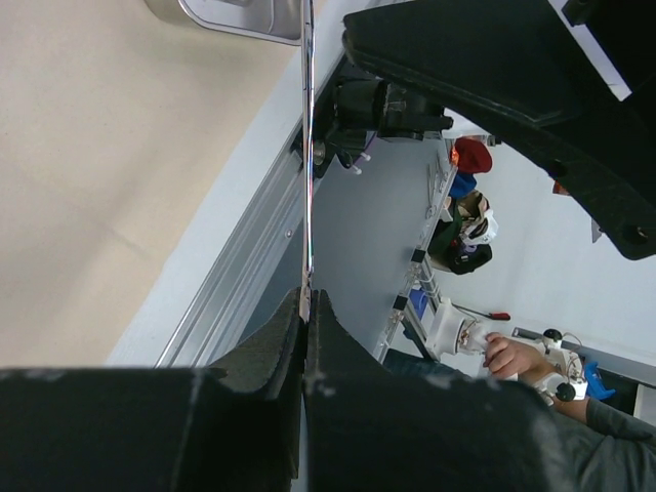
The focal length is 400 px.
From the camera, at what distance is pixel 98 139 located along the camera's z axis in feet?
0.905

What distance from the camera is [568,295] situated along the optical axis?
2192mm

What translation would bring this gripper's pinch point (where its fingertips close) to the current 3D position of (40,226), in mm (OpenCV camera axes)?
(-178, -33, 107)

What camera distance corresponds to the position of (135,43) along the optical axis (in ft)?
0.929

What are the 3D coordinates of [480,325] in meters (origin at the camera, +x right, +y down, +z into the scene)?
(0.410, 0.198, 1.067)

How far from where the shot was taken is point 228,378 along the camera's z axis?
69mm

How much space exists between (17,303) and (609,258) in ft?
8.441

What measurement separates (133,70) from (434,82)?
9.75 inches

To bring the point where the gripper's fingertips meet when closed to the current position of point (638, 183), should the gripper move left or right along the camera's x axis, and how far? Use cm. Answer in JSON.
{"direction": "right", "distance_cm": 10.0}

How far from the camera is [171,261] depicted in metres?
0.352

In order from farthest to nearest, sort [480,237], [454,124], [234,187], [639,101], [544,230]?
[544,230]
[480,237]
[454,124]
[234,187]
[639,101]

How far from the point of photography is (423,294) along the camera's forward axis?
1.038m

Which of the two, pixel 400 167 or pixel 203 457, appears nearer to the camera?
pixel 203 457

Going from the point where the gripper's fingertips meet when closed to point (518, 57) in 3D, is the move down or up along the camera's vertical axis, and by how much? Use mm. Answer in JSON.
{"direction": "up", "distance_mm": 79}

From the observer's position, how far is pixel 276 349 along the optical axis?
0.088 m

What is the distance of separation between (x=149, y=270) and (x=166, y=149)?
0.100 meters

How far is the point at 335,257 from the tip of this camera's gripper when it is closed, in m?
0.454

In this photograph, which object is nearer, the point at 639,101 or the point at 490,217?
the point at 639,101

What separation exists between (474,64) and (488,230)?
1.373 m

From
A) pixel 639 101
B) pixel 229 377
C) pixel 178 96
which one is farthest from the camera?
pixel 178 96

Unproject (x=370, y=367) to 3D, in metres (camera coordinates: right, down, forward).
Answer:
(0.009, 0.023, 0.079)

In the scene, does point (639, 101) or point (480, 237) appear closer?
point (639, 101)

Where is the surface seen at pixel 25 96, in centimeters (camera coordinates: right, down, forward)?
(-17.8, -9.1, 23.5)

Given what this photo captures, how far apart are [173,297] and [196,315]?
1.45 inches

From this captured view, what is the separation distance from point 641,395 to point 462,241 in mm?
1569

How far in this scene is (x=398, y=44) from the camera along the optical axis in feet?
0.418

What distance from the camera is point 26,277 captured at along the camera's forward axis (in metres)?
0.256
